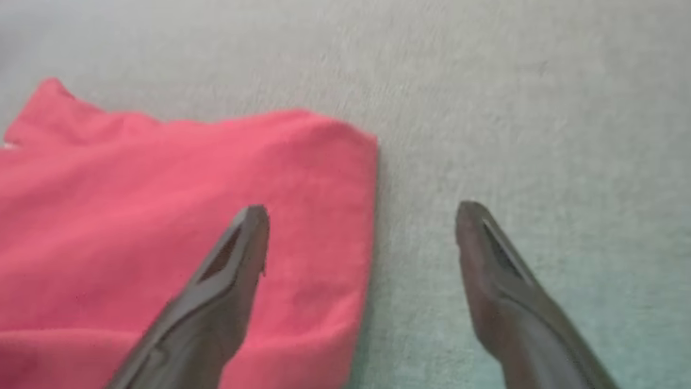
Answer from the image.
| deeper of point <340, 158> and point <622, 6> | point <622, 6> |
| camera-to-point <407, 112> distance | 20.1 cm |
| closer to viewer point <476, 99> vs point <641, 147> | point <641, 147> |
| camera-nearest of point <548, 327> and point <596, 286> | point <548, 327> |
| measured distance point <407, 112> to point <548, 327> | 13.8 cm |
